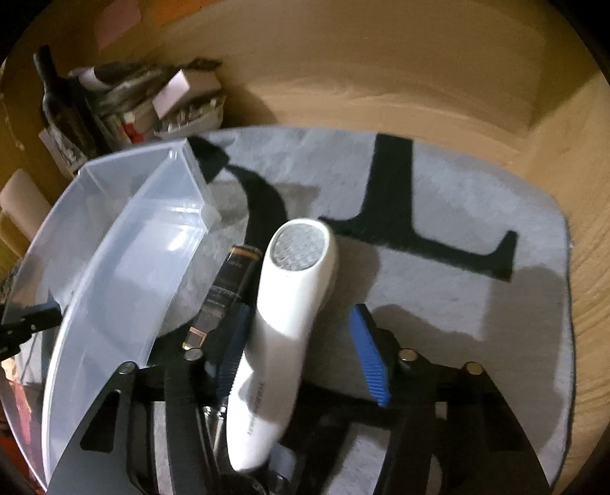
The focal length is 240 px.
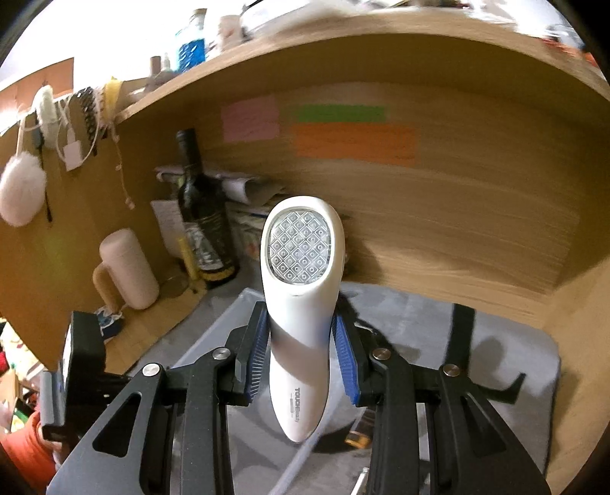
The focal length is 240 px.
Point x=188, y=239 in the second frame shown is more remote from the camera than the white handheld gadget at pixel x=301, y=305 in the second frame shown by 9.6 in.
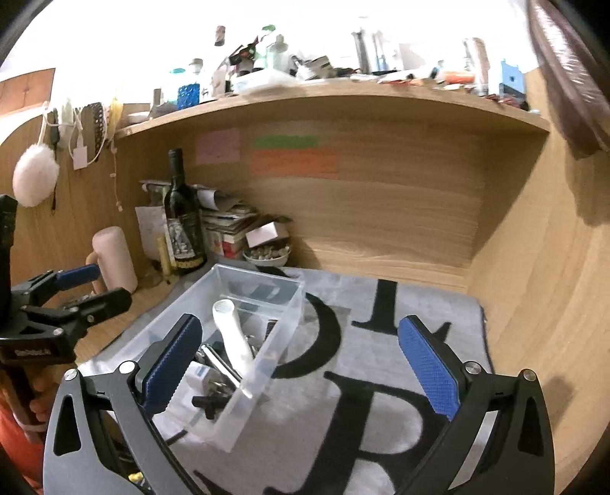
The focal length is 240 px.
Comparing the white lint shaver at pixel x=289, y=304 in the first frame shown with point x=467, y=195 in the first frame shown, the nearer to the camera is the white lint shaver at pixel x=289, y=304 in the first frame shown.
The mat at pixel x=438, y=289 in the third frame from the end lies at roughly 5.2 in from the camera.
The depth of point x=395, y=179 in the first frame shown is 7.4 in.
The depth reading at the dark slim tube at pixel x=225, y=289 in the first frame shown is 5.5 in.
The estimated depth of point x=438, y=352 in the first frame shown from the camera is 4.4 in.
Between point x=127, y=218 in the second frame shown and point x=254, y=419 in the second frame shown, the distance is 16.4 in.
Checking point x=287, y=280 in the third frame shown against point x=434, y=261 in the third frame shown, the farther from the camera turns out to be point x=434, y=261 in the third frame shown.
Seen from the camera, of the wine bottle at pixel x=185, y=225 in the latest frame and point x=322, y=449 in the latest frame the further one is the wine bottle at pixel x=185, y=225 in the latest frame.
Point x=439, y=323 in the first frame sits 4.7 in from the camera.
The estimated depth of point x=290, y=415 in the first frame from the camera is 3.6 in.
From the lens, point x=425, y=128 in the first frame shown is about 9.5 in away.
